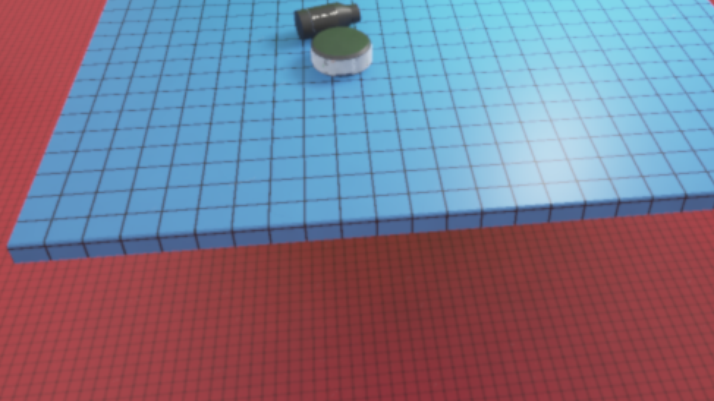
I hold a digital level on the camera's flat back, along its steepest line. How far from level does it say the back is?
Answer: approx. 47 degrees
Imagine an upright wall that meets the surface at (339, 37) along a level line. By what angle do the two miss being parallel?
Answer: approx. 90 degrees
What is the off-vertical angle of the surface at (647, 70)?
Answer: approx. 90 degrees
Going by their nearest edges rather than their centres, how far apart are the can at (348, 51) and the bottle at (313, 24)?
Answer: approx. 2.0 cm
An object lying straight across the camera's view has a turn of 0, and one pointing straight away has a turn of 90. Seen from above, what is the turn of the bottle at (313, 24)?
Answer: approx. 21 degrees
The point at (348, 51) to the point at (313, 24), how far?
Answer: approx. 9.7 cm
